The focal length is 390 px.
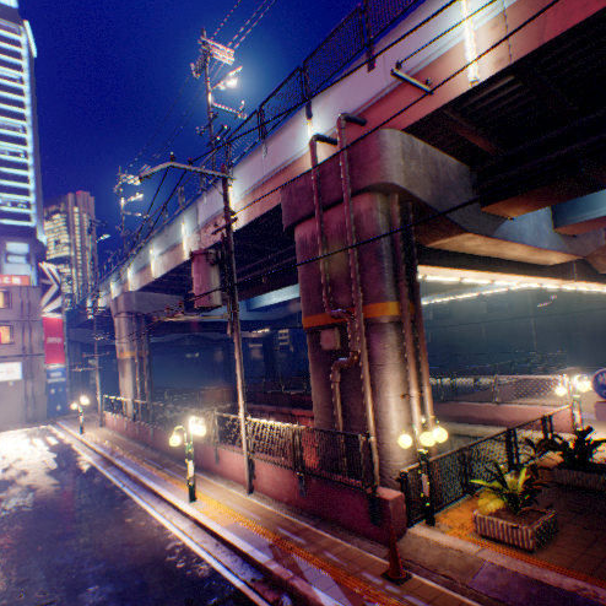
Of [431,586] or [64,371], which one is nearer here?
[431,586]

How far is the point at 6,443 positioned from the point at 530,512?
2858 centimetres

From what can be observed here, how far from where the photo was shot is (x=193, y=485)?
35.5ft

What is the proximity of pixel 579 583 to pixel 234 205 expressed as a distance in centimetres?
1518

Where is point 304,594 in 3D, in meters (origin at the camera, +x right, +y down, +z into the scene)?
(0.02, 4.97, 6.33)

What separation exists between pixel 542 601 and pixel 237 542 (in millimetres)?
5593

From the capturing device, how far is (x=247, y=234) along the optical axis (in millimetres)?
18172

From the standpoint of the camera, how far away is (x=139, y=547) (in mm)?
8561

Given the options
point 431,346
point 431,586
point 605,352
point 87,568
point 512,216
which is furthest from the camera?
point 431,346

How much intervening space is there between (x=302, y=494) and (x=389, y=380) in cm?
359

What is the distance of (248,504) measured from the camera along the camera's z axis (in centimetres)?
1030

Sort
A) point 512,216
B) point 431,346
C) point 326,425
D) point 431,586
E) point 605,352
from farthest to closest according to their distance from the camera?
point 431,346
point 605,352
point 512,216
point 326,425
point 431,586

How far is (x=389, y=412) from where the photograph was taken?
9636mm

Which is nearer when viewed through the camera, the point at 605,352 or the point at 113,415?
the point at 113,415

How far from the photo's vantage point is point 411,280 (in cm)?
1033

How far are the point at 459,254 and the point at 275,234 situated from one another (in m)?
7.43

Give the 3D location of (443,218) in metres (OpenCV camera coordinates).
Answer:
(3.73, -2.21, 11.13)

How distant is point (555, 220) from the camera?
623 inches

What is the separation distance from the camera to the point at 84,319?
41.8m

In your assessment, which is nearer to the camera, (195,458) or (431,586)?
(431,586)

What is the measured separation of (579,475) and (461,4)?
11.0m

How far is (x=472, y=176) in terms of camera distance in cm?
1237

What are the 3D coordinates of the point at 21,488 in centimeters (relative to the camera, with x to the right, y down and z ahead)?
(-1069, 705, 1357)
